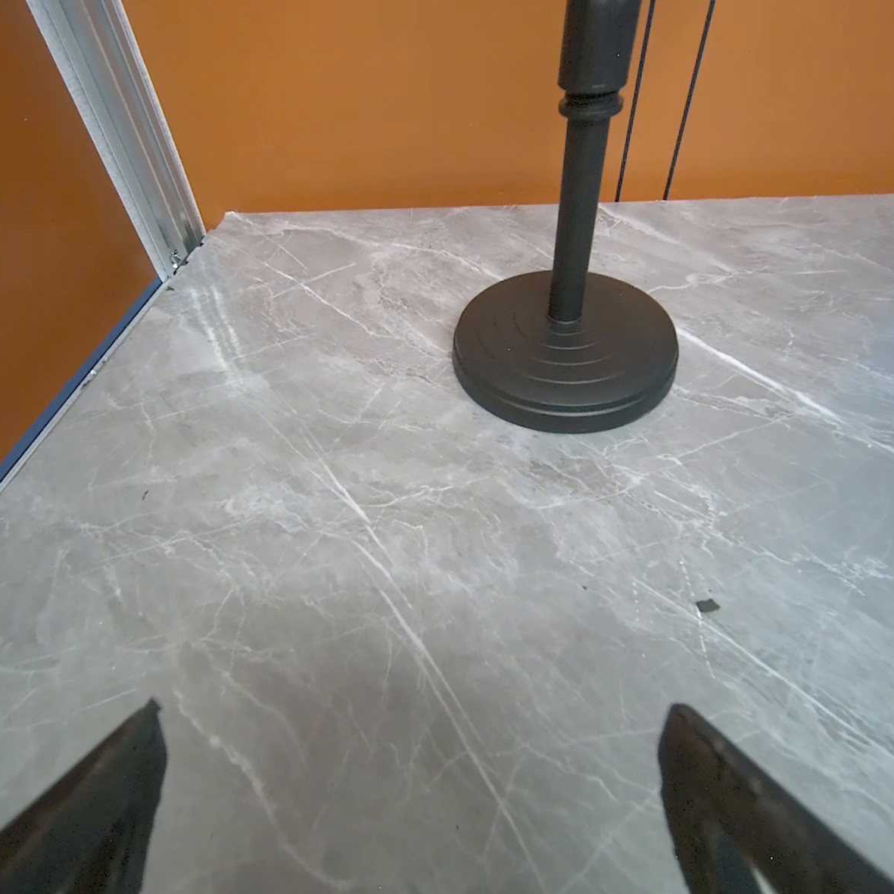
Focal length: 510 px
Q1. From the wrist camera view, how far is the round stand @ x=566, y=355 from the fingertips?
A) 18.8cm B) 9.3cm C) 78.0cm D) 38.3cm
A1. A

